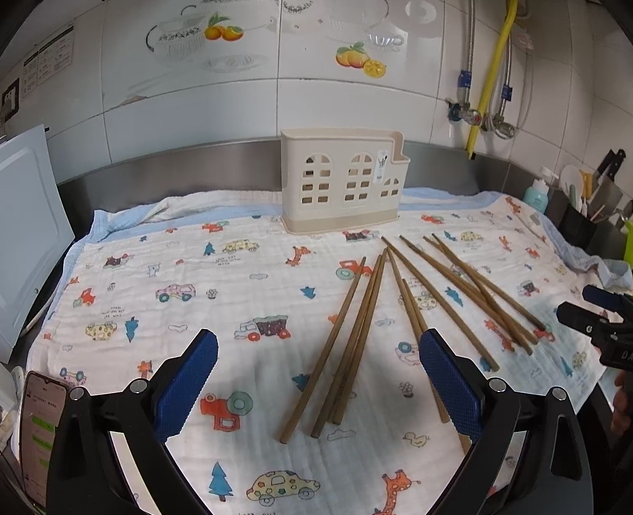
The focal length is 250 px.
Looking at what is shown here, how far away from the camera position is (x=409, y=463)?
13.6 centimetres

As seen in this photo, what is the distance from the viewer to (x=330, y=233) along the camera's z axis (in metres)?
0.374

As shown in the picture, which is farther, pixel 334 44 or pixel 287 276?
pixel 334 44

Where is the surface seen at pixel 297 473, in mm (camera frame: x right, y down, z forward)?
(-14, 153, 132)

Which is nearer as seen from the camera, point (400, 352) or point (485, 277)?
point (400, 352)

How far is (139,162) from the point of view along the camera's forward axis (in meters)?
0.345

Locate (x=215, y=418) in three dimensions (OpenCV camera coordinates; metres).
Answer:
(-0.080, 0.126, 0.159)

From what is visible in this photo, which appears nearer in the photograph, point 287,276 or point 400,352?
point 400,352

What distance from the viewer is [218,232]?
364 millimetres

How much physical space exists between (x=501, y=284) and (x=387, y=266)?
0.180 meters

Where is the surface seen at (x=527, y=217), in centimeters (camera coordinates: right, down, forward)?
(50.1, -9.8, 44.3)

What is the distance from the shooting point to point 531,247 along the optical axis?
381 millimetres

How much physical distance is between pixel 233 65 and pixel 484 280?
1.672 ft

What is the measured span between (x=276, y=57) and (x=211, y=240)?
0.321 metres

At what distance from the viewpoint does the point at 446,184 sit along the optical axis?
0.534 meters

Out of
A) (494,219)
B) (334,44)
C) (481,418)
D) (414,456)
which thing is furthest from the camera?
(494,219)

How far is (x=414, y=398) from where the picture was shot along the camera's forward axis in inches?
7.15

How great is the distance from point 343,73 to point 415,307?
1.317 ft

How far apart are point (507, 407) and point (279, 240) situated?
330 millimetres

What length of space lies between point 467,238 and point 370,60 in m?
0.369

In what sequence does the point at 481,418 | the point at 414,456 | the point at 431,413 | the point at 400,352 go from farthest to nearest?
the point at 400,352, the point at 431,413, the point at 414,456, the point at 481,418

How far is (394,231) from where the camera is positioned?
384 mm

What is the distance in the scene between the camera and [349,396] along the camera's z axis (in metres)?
0.186
